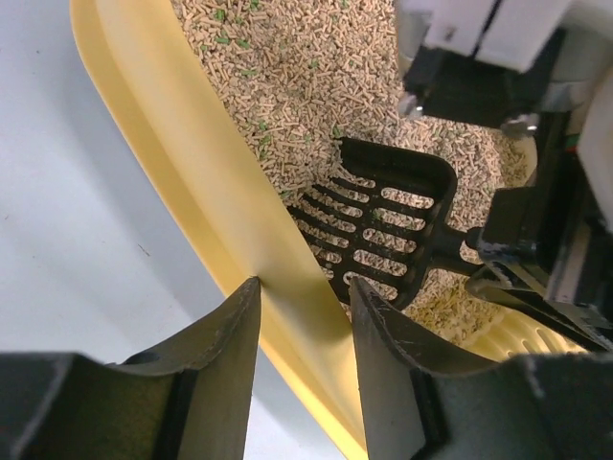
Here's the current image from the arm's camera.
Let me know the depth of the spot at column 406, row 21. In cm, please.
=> 6.6 cm
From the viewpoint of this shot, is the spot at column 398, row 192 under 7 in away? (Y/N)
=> N
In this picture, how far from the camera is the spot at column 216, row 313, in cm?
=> 10.3 cm
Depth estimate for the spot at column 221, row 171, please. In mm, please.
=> 123 mm
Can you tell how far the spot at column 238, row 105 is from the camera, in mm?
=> 225 mm
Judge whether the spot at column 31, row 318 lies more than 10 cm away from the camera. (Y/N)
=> Y
